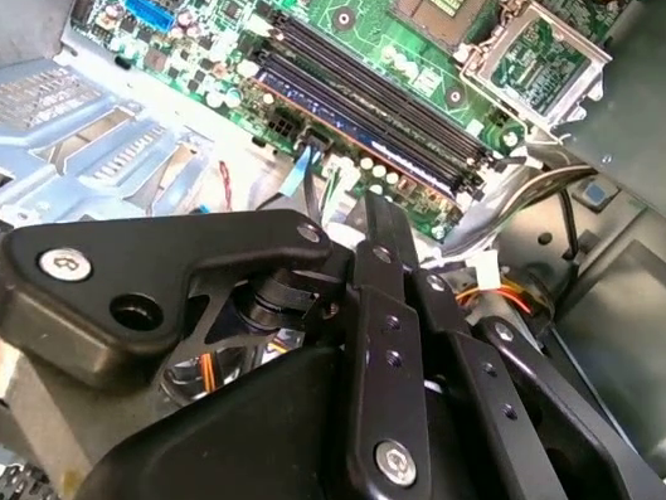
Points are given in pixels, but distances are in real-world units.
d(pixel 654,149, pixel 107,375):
22.8 centimetres
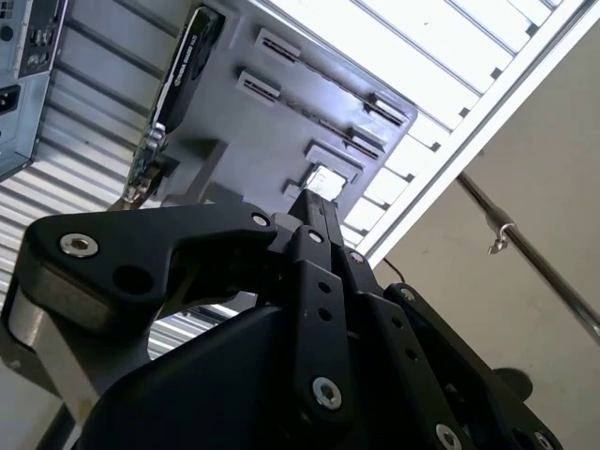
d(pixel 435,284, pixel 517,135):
62.1 centimetres
